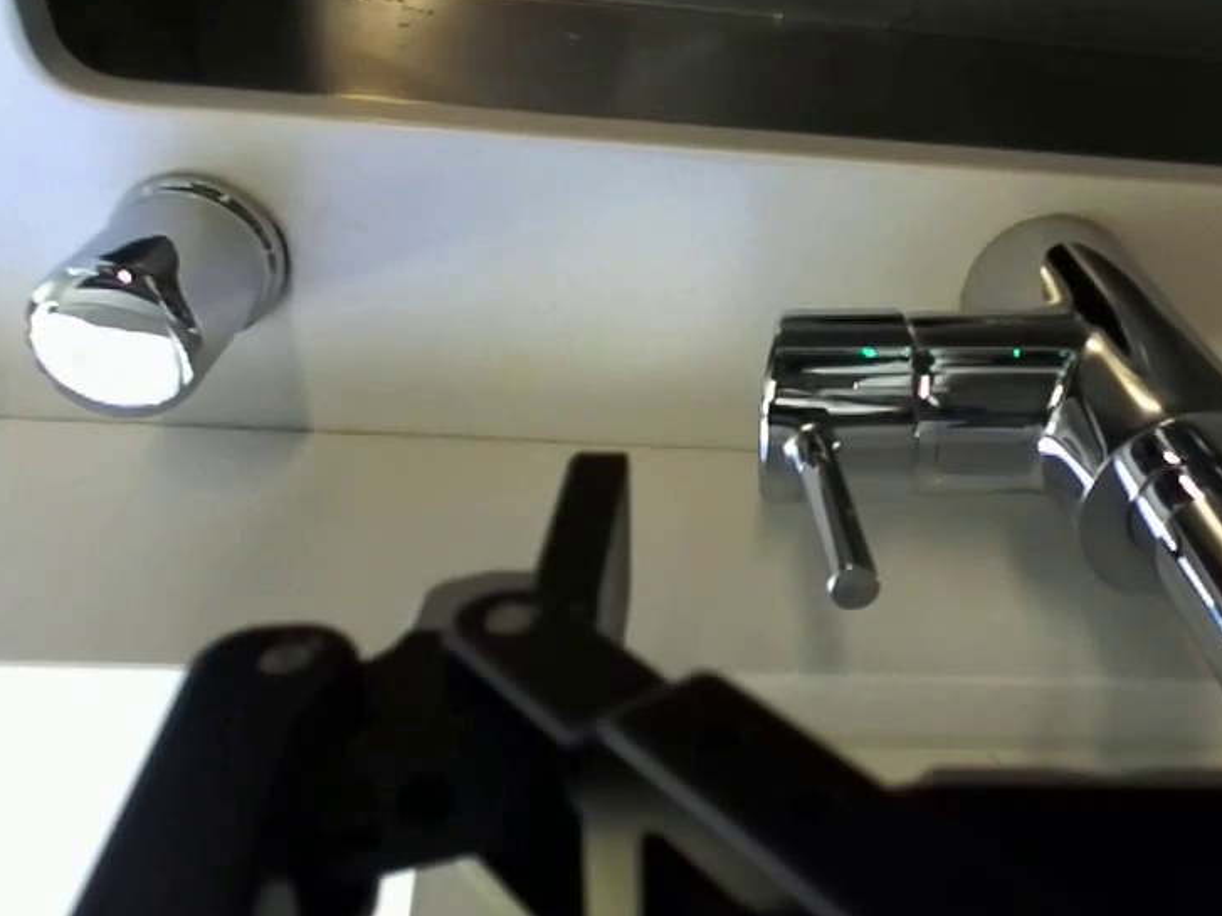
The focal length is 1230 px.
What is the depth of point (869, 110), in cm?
44.6
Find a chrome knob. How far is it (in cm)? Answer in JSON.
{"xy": [155, 301], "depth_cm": 28.7}
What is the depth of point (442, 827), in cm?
11.5
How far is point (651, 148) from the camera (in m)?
0.339
